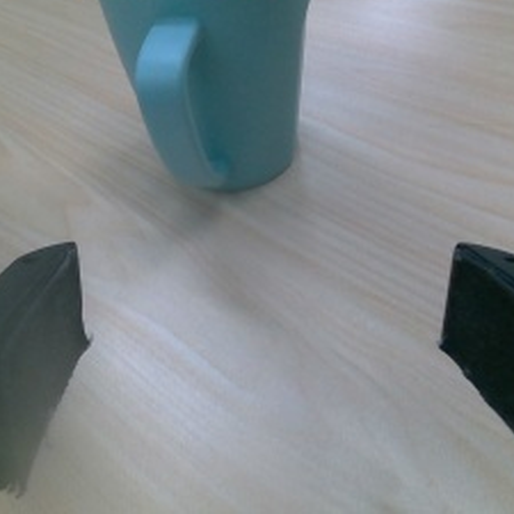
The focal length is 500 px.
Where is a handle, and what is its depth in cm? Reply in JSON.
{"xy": [170, 44], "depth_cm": 15.6}
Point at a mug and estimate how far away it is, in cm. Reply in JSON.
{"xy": [204, 26], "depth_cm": 16.6}
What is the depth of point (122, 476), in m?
0.162
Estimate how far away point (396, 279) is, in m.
0.195
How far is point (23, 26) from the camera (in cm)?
40.0
